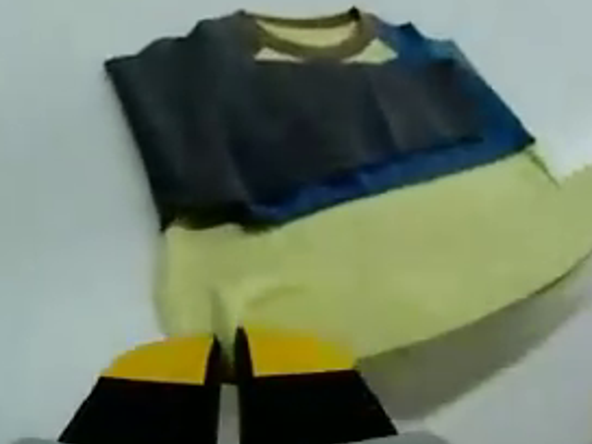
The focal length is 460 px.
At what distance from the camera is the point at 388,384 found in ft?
0.83

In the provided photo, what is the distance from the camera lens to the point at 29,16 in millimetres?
316

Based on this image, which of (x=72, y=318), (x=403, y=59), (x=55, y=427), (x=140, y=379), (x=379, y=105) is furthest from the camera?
(x=403, y=59)

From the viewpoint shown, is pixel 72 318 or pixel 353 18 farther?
pixel 353 18

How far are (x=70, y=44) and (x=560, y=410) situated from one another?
0.46 meters

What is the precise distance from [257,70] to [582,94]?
438mm

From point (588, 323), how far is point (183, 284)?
312 mm

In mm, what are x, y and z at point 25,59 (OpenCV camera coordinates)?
(-207, -118, 293)

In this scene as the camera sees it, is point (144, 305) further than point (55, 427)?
Yes

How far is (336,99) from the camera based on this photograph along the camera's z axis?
1.151 ft

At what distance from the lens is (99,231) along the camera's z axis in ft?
0.82

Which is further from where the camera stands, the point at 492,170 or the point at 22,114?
the point at 492,170

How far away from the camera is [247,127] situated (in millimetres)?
311

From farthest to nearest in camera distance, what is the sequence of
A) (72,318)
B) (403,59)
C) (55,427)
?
(403,59) → (72,318) → (55,427)

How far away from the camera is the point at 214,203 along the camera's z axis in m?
0.27

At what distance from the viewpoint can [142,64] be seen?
12.37 inches

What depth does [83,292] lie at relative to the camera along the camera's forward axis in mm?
230

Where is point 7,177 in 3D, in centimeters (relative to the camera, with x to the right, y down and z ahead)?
(-17.7, -2.1, 24.5)

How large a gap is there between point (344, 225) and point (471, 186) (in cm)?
12.3

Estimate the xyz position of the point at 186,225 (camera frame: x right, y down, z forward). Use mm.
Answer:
(-64, 3, 265)

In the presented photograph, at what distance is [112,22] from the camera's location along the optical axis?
1.110 ft

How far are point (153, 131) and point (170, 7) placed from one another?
6.17 inches

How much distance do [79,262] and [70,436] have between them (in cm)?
18.6
